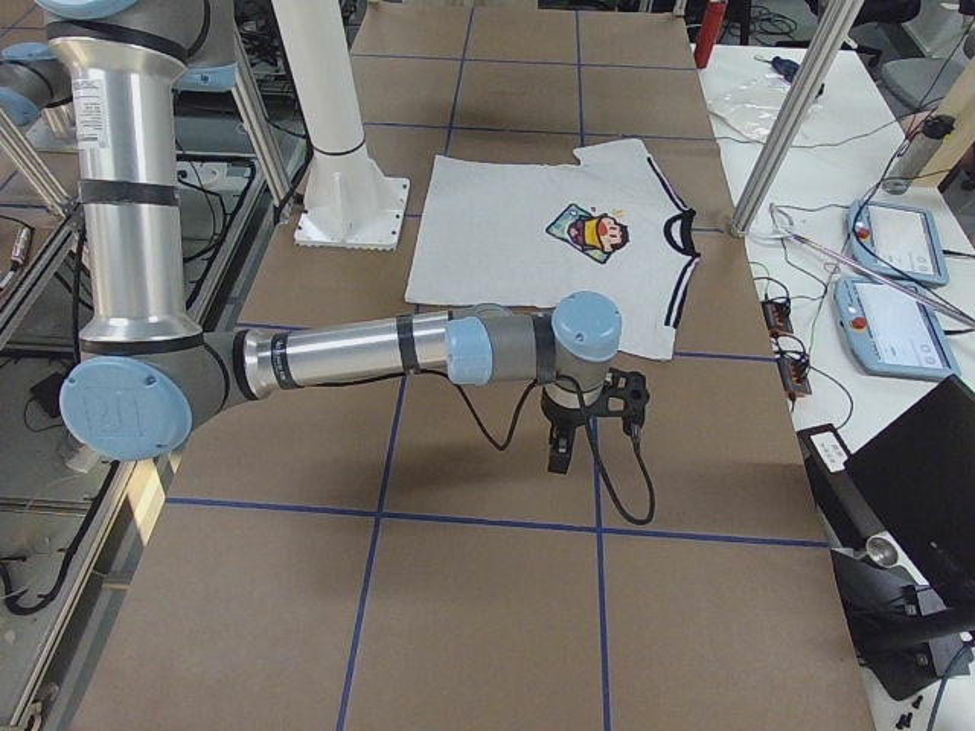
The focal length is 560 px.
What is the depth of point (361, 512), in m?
1.025
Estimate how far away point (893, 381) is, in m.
1.306
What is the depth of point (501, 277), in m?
1.355
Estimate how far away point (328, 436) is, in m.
1.114
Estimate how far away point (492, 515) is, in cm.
102.1
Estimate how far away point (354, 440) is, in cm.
110.6
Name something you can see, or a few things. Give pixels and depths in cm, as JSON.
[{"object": "aluminium frame post", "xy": [827, 31], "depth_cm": 102.5}, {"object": "metal reacher grabber tool", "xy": [782, 223], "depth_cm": 162.0}, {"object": "black laptop computer", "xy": [913, 480], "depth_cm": 88.0}, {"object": "orange black adapter box", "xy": [776, 312], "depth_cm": 138.3}, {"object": "black monitor stand", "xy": [910, 641], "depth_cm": 95.3}, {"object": "red bottle", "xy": [710, 25], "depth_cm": 199.6}]
